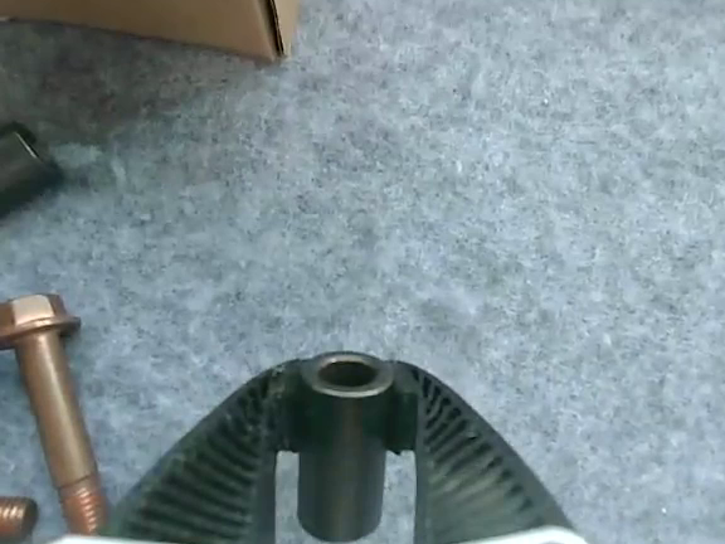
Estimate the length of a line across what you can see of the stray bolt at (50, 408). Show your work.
Real size ≈ 5.2 cm
Opposite edges: (34, 294), (67, 521)
Size in pixels = √((67 - 34)² + (521 - 294)²) = 229 px
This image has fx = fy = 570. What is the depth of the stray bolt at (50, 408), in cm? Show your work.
Distance = focal length · real size / size in pixels = 570 · 5.2 / 229 = 12.9 cm
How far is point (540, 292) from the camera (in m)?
0.155
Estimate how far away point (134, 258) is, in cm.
15.1
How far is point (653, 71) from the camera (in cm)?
17.1
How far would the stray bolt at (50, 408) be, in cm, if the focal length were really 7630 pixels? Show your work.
Distance = focal length · real size / size in pixels = 7630 · 5.2 / 229 = 173.3 cm
